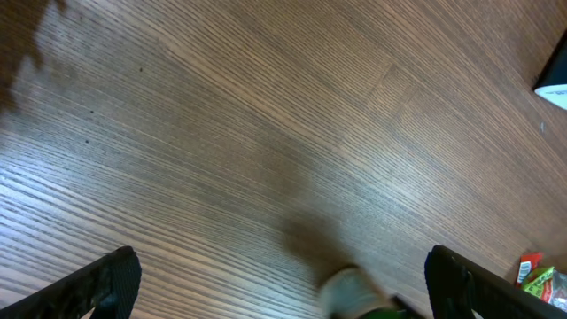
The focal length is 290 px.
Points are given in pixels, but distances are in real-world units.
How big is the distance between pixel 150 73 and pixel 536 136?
406 millimetres

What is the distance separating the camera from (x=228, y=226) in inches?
10.07

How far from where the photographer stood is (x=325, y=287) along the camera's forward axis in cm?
31.2

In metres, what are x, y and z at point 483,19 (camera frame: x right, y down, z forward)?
(0.182, -0.129, 0.259)

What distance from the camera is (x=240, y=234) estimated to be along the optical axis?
26.2 cm

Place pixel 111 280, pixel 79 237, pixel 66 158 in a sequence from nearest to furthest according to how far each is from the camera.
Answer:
pixel 111 280
pixel 66 158
pixel 79 237

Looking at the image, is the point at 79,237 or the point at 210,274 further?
the point at 210,274

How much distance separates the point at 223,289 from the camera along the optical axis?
0.277 m

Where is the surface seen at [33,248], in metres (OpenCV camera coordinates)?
(-0.191, 0.067, 0.217)

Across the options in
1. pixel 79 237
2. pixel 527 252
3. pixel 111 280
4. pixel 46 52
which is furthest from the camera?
pixel 527 252

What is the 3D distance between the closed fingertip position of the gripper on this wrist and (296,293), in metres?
0.235

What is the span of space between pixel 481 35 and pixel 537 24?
0.218 feet

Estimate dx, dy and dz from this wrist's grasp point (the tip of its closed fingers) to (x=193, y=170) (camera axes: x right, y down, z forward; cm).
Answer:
(-7.2, -2.6, 13.6)

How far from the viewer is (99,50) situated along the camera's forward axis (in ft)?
0.617

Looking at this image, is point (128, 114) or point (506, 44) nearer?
point (128, 114)

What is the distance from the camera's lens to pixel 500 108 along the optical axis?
0.299m

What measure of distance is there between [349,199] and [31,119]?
0.260 m

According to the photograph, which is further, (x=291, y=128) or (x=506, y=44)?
(x=506, y=44)

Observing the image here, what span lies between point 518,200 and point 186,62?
1.347ft

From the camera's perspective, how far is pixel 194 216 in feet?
0.800

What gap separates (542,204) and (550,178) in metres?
0.037

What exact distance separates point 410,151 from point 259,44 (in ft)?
0.583

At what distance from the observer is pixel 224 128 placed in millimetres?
227

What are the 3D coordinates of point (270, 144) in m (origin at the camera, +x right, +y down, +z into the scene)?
(-0.011, -0.013, 0.242)

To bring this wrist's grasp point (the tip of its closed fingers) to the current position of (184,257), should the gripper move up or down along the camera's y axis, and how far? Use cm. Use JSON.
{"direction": "down", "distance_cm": 5.2}

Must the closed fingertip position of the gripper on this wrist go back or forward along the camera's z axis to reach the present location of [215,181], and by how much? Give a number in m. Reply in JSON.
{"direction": "forward", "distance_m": 0.144}

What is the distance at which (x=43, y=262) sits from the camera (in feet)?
0.730
